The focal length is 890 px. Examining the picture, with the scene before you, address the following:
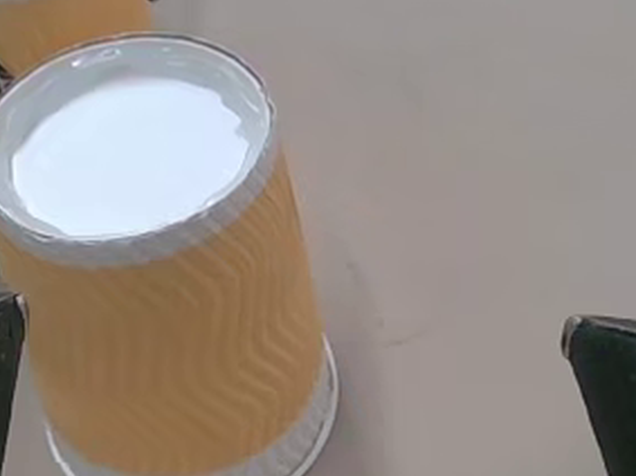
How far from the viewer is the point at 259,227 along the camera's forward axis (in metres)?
0.161

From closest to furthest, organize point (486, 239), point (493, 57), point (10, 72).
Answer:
point (10, 72), point (486, 239), point (493, 57)

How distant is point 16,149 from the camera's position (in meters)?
0.162

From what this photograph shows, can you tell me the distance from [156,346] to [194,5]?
199 mm

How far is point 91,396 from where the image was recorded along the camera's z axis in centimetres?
17.0

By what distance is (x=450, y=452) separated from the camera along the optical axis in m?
0.206

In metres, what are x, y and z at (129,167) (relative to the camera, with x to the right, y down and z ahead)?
(-0.034, -0.013, 0.158)

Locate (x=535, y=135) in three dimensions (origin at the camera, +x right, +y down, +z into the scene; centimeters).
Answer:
(6.4, -3.0, 27.4)

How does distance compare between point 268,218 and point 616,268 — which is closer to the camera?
point 268,218

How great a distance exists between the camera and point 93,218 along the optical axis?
15.0 cm

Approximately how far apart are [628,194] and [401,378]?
88mm

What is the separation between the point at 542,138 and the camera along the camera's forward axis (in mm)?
273

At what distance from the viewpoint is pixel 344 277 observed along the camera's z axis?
241 millimetres

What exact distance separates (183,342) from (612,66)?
19.2 centimetres

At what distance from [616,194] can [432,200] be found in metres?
0.051

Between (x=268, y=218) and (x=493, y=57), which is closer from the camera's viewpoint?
(x=268, y=218)

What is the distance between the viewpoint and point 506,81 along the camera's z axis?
0.292m

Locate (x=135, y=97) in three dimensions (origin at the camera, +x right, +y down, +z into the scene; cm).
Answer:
(-3.5, -2.7, 17.1)

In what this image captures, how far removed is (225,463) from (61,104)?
8.2 centimetres

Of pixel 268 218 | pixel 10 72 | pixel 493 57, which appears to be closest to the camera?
pixel 268 218

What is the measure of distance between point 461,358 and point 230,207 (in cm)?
9.4

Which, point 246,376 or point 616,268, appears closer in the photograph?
point 246,376

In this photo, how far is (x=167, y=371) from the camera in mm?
164
